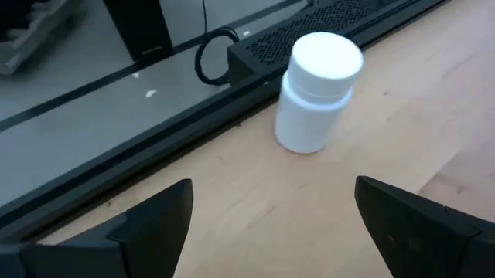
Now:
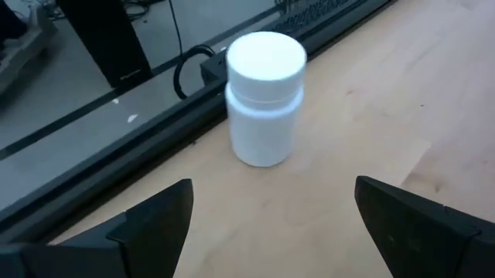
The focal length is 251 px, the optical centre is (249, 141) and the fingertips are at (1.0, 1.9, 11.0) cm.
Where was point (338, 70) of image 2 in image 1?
[376, 71]
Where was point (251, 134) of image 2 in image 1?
[299, 123]
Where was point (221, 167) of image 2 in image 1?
[263, 149]
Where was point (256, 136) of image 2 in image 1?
[302, 125]
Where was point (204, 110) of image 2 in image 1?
[254, 96]
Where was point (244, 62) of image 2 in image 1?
[308, 59]
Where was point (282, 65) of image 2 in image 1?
[341, 66]
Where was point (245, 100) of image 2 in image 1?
[301, 92]
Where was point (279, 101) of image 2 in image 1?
[332, 97]
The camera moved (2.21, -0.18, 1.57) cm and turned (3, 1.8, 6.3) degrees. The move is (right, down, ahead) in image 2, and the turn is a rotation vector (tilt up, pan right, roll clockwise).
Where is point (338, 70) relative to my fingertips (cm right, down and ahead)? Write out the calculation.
Same point in image 1: (376, 71)
Lens distortion: small
With the camera's turn undone = (376, 71) rotated by (-3, -1.8, -6.3) degrees = (357, 73)
Disparity in x = 357 − 338 = 19 px
Pixels from centre = 357 − 249 = 108 px
Depth = (focal length × move right − pixels from centre × move ahead) ÷ disparity = (251 × 2.21 − 108 × 1.57) ÷ 19 = (554.71 − 169.56) ÷ 19 = 385.15 ÷ 19 = 20.3 cm
Right of the camera = (x − centre x) × depth ÷ focal length = (338 − 249) × 20.3 ÷ 251 = 7.2 cm
Down from the camera = (y − centre y) × depth ÷ focal length = (70 − 141) × 20.3 ÷ 251 = -5.7 cm
From the fingertips = (right, down, depth) − fingertips = (7.2, -5.7, 20.3) − (1.0, 1.9, 11.0) = (6.2, -7.6, 9.3) cm
Between the fingers? no
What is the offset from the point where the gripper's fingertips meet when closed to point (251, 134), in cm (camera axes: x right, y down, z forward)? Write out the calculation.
Same point in image 1: (299, 123)
Lens distortion: small
With the camera's turn undone = (299, 123) rotated by (-3, -1.8, -6.3) degrees = (289, 131)
Disparity in x = 289 − 251 = 38 px
Pixels from centre = 289 − 249 = 40 px
Depth = (focal length × move right − pixels from centre × move ahead) ÷ disparity = (251 × 2.21 − 40 × 1.57) ÷ 38 = (554.71 − 62.8) ÷ 38 = 491.91 ÷ 38 = 12.9 cm
Right of the camera = (x − centre x) × depth ÷ focal length = (251 − 249) × 12.9 ÷ 251 = 0.1 cm
Down from the camera = (y − centre y) × depth ÷ focal length = (134 − 141) × 12.9 ÷ 251 = -0.4 cm
From the fingertips = (right, down, depth) − fingertips = (0.1, -0.4, 12.9) − (1.0, 1.9, 11.0) = (-0.9, -2.3, 1.9) cm
Between the fingers? no
